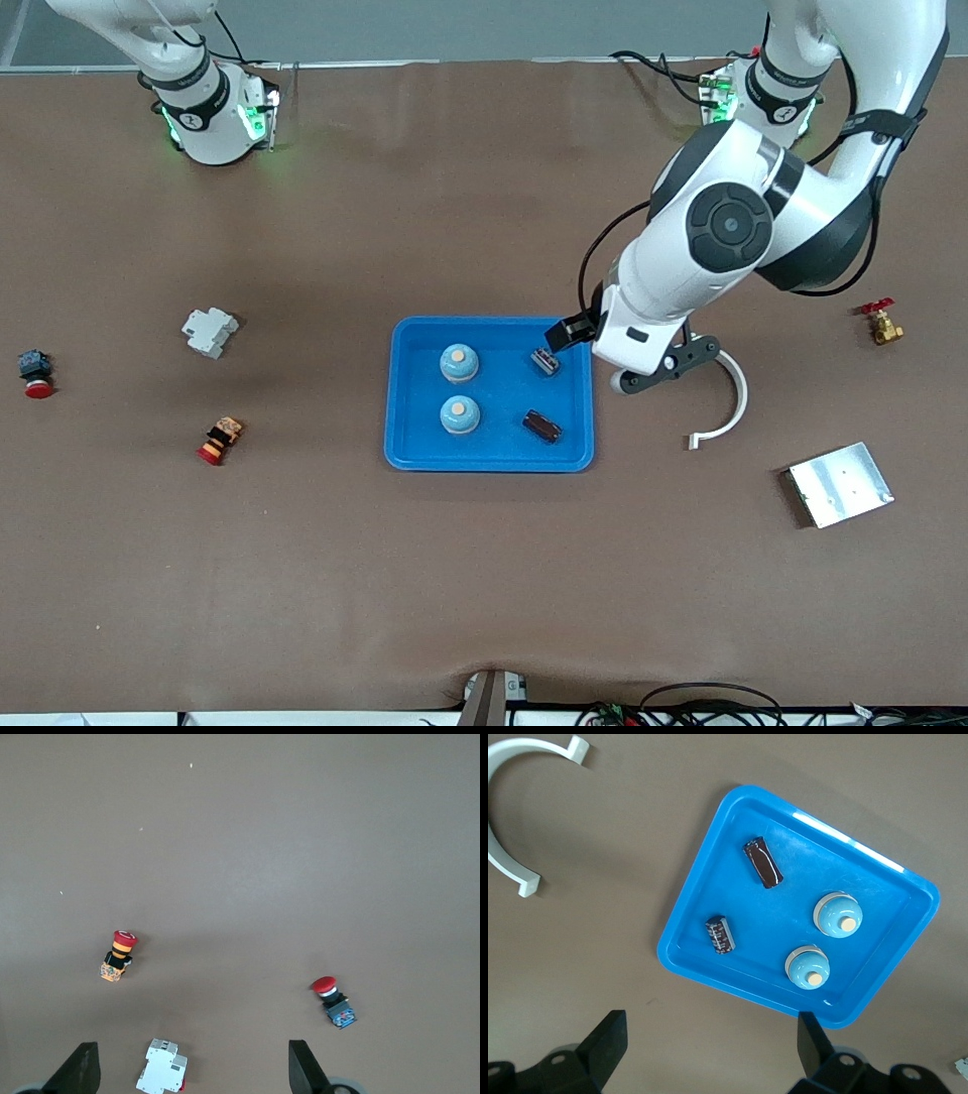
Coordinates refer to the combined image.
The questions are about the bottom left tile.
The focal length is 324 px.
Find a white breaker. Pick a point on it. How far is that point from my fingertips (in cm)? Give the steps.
Where the fingertips would meet: at (193, 1046), depth ≈ 16.4 cm
White breaker: at (161, 1066), depth ≈ 50.9 cm
Ahead = object depth − fingertip depth = 50.9 − 16.4 = 34.5 cm
Right of the fingertips ≈ -7.3 cm
Down from the fingertips ≈ 15.8 cm
Distance = √(ahead² + right² + down²) = √(34.5² + (-7.3)² + 15.8²) = 38.6 cm
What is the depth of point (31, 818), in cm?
52.1
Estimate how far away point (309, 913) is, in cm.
52.1
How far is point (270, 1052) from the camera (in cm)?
53.9
